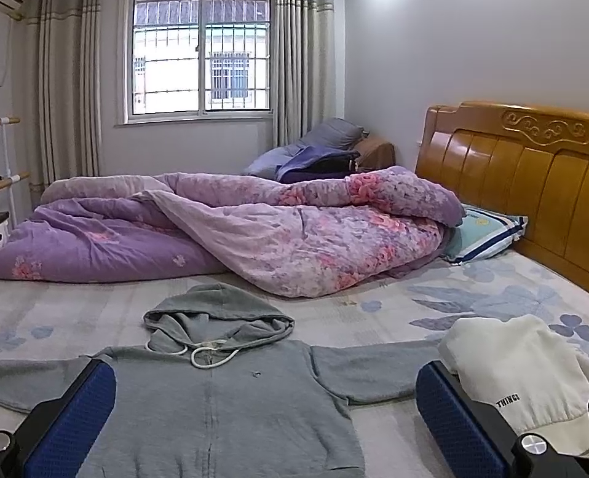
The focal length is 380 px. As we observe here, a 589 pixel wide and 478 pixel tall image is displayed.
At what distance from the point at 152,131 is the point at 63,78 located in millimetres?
980

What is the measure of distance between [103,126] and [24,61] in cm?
103.6

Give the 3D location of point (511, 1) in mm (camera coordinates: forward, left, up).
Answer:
(1320, -1049, 1132)

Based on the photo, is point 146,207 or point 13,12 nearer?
point 146,207

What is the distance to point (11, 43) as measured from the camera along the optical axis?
7.618ft

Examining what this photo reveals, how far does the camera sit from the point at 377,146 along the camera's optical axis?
2.67m

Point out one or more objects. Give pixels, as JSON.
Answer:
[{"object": "barred window", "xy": [197, 50]}]

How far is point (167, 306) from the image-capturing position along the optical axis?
0.86 m

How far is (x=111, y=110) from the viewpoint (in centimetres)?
294.7

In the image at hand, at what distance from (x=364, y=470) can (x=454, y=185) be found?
1.60m

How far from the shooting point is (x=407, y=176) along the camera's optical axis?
1220 millimetres

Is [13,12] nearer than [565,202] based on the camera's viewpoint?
No

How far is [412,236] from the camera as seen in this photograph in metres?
1.15

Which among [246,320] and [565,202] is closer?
[246,320]

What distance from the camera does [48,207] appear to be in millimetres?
1327

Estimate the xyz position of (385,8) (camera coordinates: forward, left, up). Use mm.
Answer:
(2463, -727, 1764)

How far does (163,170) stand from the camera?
10.593 feet

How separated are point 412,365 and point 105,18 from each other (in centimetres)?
352.2
